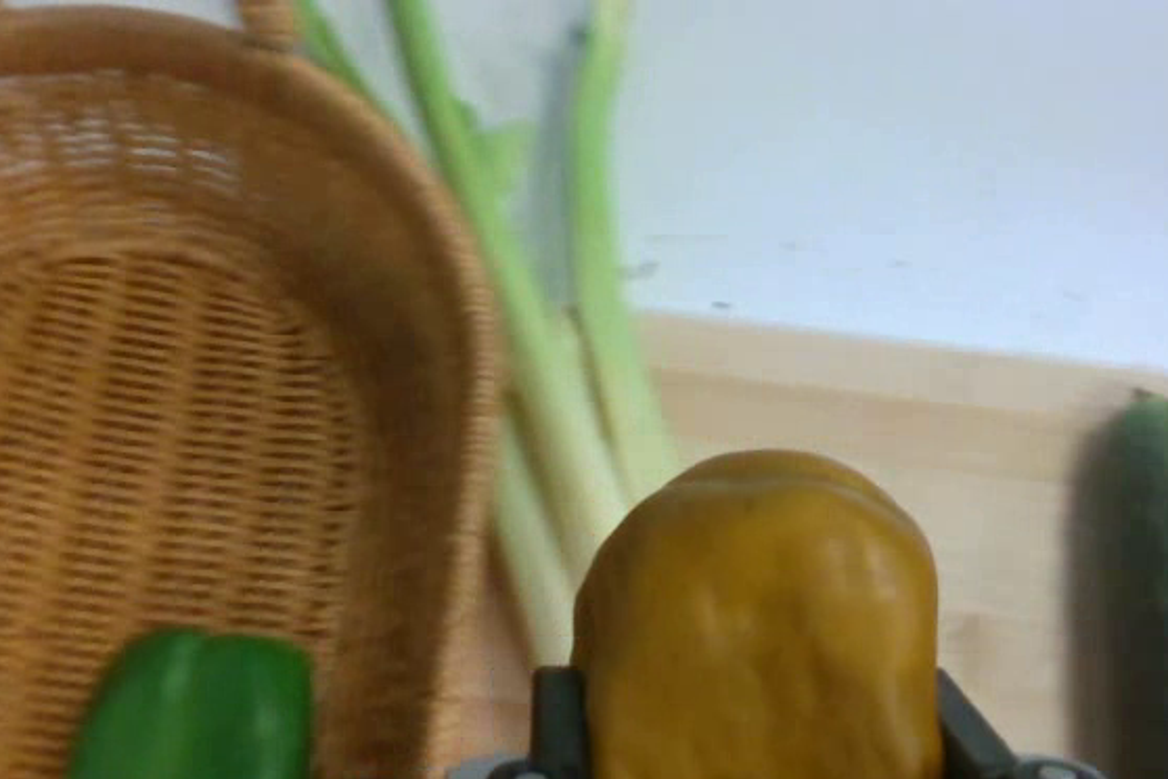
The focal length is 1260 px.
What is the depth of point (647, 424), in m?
0.403
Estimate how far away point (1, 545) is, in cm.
40.8
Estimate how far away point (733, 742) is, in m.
0.149
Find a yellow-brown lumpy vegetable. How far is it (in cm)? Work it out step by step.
Position in the image: (760, 683)
Endpoints: (588, 695), (935, 685)
Size in pixels = sqrt((935 - 588)^2 + (695 - 685)^2) = 347 px
Real size: about 4.1 cm
Distance from the camera = focal length * real size / size in pixels = 1260 * 4.1 / 347 = 14.9 cm
